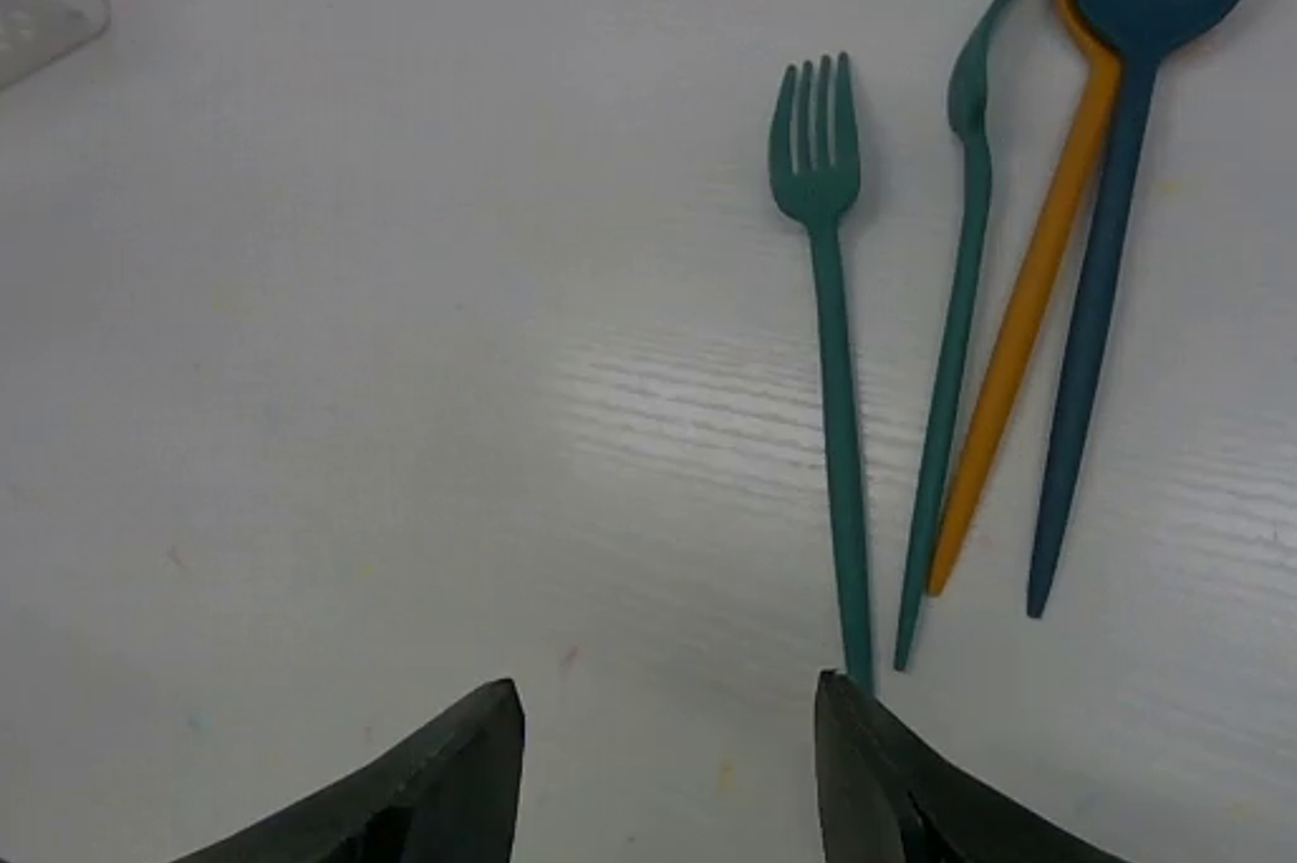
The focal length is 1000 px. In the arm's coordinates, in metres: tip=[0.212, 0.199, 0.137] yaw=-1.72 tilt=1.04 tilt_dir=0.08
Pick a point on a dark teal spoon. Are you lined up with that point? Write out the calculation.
Dark teal spoon: pixel (1146, 8)
Going straight down, the gripper lands at: (844, 697)
Offset right in the picture ≈ 0.080 m
Offset up in the picture ≈ 0.154 m
Picture right, in the arm's axes = (cos(yaw), sin(yaw)) = (cos(-1.72), sin(-1.72)) = (-0.149, -0.989)
Picture up, in the arm's axes = (-sin(yaw), cos(yaw)) = (0.989, -0.149)
Move = offset right · picture right + offset up · picture up = 0.080 · (-0.149, -0.989) + 0.154 · (0.989, -0.149) = (0.140, -0.102) m
Goal = tip + move = (0.212, 0.199) + (0.140, -0.102) = (0.352, 0.097) m
Distance to move = √(0.140² + (-0.102)²) = 0.173 m
Lined up (within 0.02 m)? 0.173 ≥ 0.02, so no
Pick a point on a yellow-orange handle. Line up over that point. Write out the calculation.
Yellow-orange handle: pixel (1035, 281)
Going straight down, the gripper lands at: (844, 697)
Offset right in the picture ≈ 0.052 m
Offset up in the picture ≈ 0.097 m
Picture right, in the arm's axes = (cos(yaw), sin(yaw)) = (cos(-1.72), sin(-1.72)) = (-0.149, -0.989)
Picture up, in the arm's axes = (-sin(yaw), cos(yaw)) = (0.989, -0.149)
Move = offset right · picture right + offset up · picture up = 0.052 · (-0.149, -0.989) + 0.097 · (0.989, -0.149) = (0.088, -0.066) m
Goal = tip + move = (0.212, 0.199) + (0.088, -0.066) = (0.300, 0.133) m
Distance to move = √(0.088² + (-0.066)²) = 0.110 m
Lined up before the move (within 0.02 m)? 0.110 ≥ 0.02, so no
